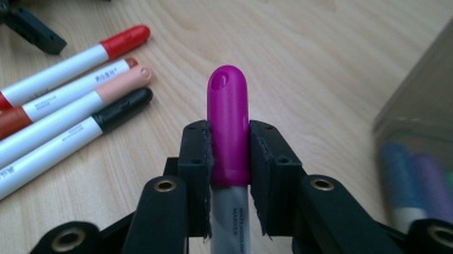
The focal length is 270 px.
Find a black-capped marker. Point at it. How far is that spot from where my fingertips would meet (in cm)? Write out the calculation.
Where the fingertips would meet: pixel (227, 139), depth ≈ 11.2 cm
Black-capped marker: pixel (1, 184), depth ≈ 15.3 cm
Ahead = object depth - fingertip depth = 15.3 - 11.2 = 4.1 cm
Right of the fingertips ≈ -12.8 cm
Down from the fingertips ≈ 2.8 cm
Distance = sqrt(ahead^2 + right^2 + down^2) = sqrt(4.1^2 + (-12.8)^2 + 2.8^2) = 13.7 cm
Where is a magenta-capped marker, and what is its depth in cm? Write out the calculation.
Position in the image: (227, 95)
Edges: (211, 126), (249, 125)
Apparent size = sqrt((249 - 211)^2 + (126 - 125)^2) = 38 px
Physical size ≈ 1.5 cm
Distance from the camera = focal length * physical size / apparent size = 270 * 1.5 / 38 = 10.7 cm
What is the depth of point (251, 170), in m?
0.10
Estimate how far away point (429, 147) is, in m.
0.20
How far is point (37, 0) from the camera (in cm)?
27.9
